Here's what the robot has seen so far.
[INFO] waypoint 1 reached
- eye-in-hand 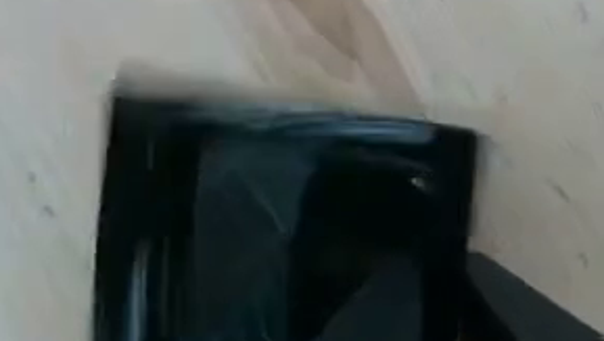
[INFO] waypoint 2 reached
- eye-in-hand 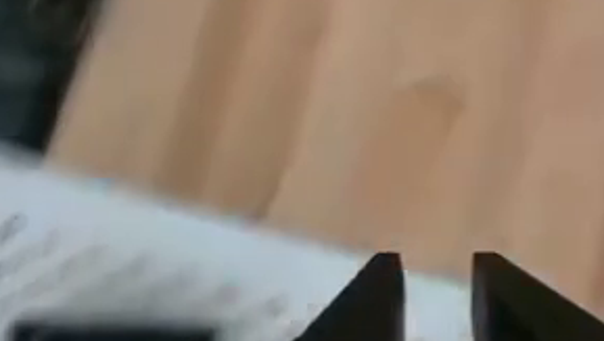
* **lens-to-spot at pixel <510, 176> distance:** 36.5 centimeters
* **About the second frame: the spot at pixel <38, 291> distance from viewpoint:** 23.9 centimeters
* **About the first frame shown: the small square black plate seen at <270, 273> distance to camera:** 11.4 centimeters
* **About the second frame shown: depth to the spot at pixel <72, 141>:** 42.0 centimeters
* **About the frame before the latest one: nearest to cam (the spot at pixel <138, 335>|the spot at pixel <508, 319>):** the spot at pixel <508, 319>
